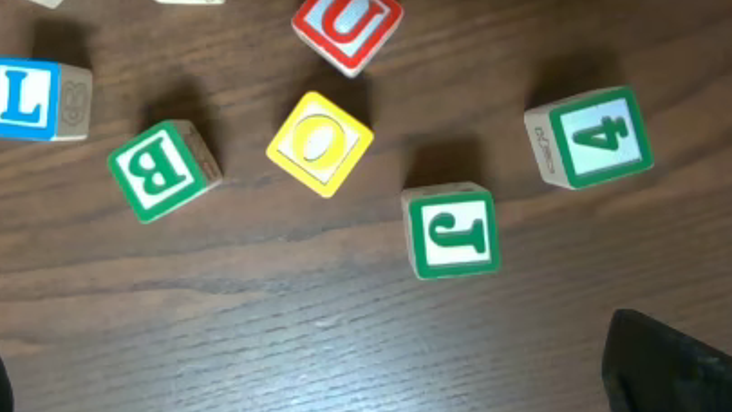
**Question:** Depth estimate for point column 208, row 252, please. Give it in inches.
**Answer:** 9.8 in

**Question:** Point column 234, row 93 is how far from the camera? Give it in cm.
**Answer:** 24.0 cm

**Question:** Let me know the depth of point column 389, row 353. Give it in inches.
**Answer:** 10.1 in

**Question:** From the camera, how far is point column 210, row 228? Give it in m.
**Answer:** 0.247 m

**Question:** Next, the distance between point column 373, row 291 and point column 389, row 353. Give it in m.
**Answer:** 0.027 m

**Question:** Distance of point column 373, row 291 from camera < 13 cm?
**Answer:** no

